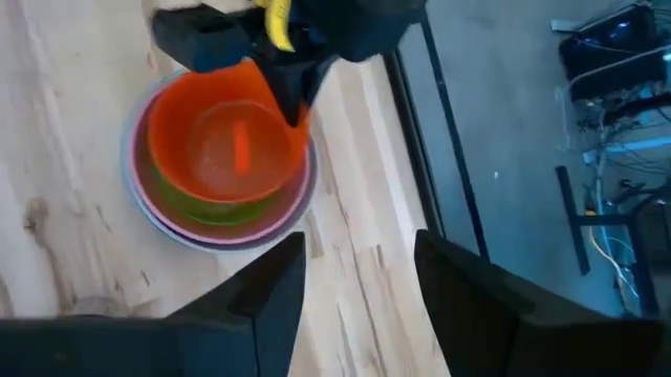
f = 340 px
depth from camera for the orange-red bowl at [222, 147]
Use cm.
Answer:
30.0
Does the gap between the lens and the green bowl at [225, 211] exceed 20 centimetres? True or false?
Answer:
True
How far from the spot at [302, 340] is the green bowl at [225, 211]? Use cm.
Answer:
19.3
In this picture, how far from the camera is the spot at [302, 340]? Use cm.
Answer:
39.0
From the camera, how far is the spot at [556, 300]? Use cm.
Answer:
6.2
